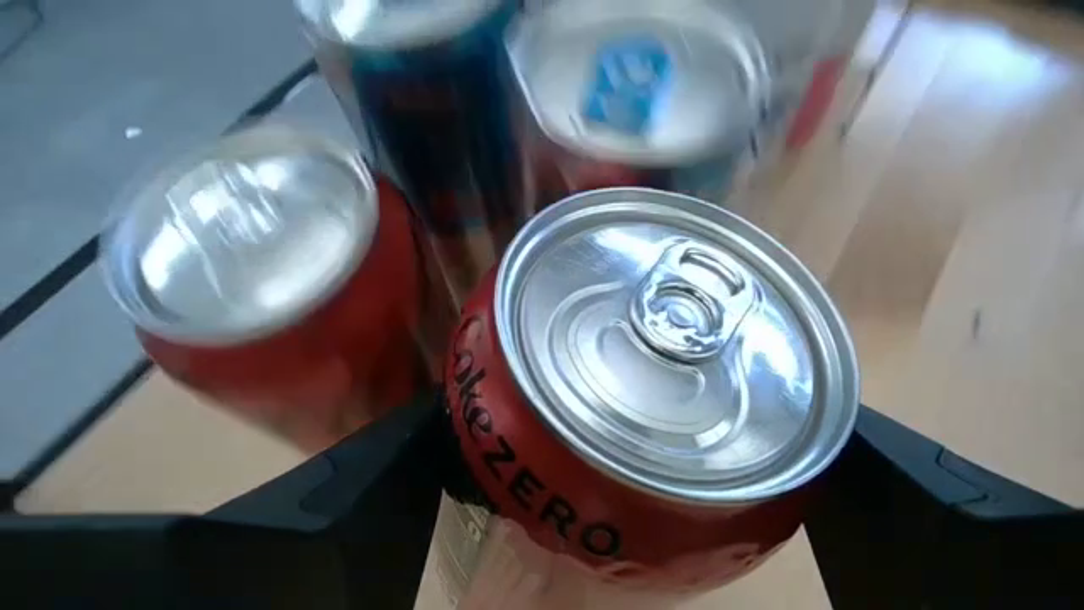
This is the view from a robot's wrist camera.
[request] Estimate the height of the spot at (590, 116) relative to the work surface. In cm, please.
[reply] 17.4 cm
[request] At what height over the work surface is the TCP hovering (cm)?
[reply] 14.6 cm
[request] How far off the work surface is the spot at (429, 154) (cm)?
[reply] 14.5 cm
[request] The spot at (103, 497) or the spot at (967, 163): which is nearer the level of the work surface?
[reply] the spot at (967, 163)
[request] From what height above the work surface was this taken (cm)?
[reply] 25.2 cm
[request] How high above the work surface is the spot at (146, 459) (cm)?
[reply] 4.8 cm
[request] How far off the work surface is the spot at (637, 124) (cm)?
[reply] 17.4 cm
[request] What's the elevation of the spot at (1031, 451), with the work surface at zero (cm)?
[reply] 0.0 cm
